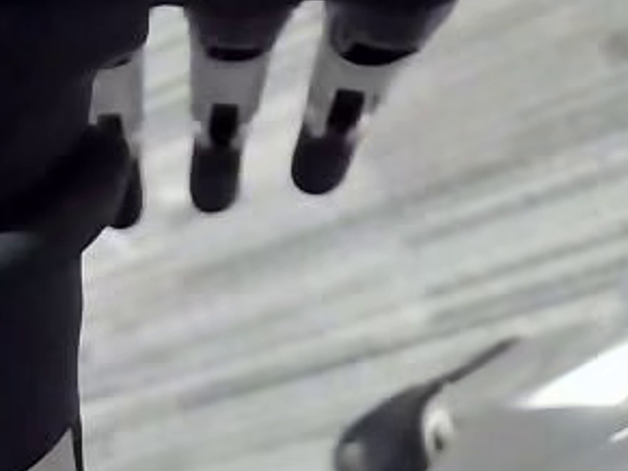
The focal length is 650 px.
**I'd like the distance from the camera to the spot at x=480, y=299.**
Somewhere near 0.59 metres.

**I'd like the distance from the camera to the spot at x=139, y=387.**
Somewhere near 0.62 metres.

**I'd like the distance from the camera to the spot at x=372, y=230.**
Somewhere near 0.62 metres.

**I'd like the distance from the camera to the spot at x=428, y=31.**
Somewhere near 0.12 metres.

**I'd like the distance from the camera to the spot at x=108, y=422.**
Somewhere near 0.61 metres.

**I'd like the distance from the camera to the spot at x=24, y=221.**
Somewhere near 0.06 metres.

